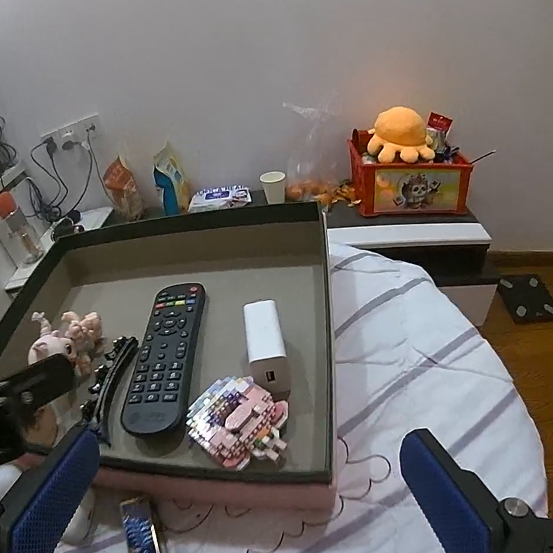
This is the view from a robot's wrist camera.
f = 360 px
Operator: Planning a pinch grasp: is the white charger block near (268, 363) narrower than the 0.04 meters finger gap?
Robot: yep
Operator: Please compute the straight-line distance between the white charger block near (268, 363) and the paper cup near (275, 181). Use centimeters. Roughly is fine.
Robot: Best guess: 90 centimeters.
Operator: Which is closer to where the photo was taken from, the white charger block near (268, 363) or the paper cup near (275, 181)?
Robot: the white charger block
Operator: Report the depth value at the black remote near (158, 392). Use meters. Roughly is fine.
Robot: Looks like 0.24 meters.
